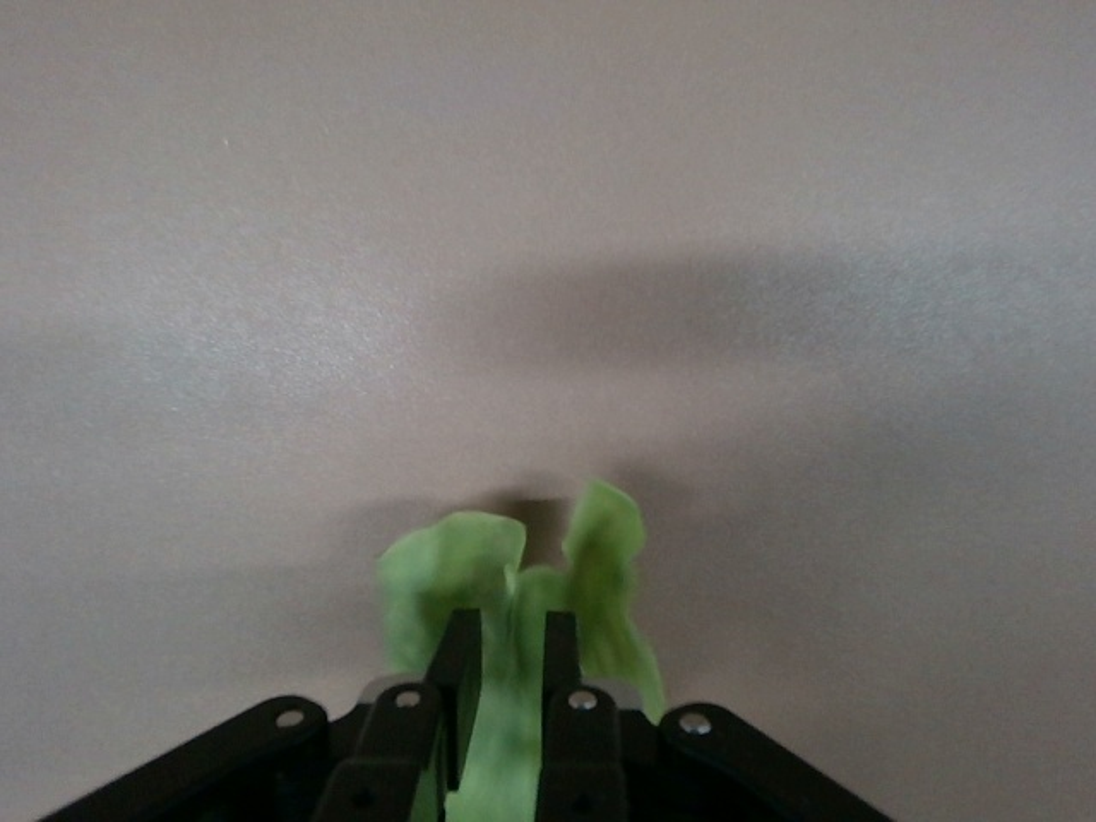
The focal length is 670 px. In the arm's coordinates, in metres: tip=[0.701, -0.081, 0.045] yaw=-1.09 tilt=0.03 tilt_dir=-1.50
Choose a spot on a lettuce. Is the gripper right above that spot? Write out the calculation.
Lettuce: pixel (458, 564)
Spot straight below the gripper: (512, 664)
Error right in the picture: about -0.013 m
Error up in the picture: about 0.024 m
Picture right, in the arm's axes = (cos(yaw), sin(yaw)) = (cos(-1.09), sin(-1.09)) = (0.462, -0.887)
Picture up, in the arm's axes = (-sin(yaw), cos(yaw)) = (0.887, 0.462)
Move = error right * picture right + error up * picture up = -0.013 * (0.462, -0.887) + 0.024 * (0.887, 0.462) = (0.015, 0.023) m
New position = tip + move = (0.701, -0.081) + (0.015, 0.023) = (0.716, -0.058) m
Distance to move = sqrt(0.015^2 + 0.023^2) = 0.027 m
Lined up (within 0.02 m)? 0.027 >= 0.02, so no
